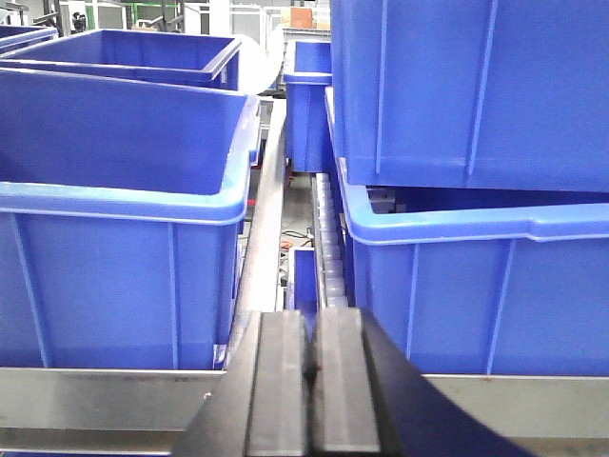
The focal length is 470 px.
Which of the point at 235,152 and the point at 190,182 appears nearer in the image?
the point at 235,152

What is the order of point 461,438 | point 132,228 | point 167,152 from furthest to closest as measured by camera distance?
point 167,152 → point 132,228 → point 461,438

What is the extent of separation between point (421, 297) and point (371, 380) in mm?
286

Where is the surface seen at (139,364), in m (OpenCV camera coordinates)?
(-0.131, 0.122, 0.382)

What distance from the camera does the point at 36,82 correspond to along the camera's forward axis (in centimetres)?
59.9

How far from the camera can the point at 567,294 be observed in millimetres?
362

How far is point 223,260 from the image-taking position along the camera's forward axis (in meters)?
0.349

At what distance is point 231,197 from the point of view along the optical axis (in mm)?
329

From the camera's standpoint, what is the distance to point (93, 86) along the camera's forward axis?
1.965 feet

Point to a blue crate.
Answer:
(114, 190)

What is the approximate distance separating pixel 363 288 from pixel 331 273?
181 mm

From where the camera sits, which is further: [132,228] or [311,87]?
[311,87]

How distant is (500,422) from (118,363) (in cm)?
32.2

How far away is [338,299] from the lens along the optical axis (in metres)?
0.483

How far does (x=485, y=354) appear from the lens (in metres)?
0.389

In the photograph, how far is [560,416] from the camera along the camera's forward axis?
1.321 feet

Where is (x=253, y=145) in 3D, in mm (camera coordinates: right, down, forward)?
(-44, -60, 419)

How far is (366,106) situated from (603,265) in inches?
8.26
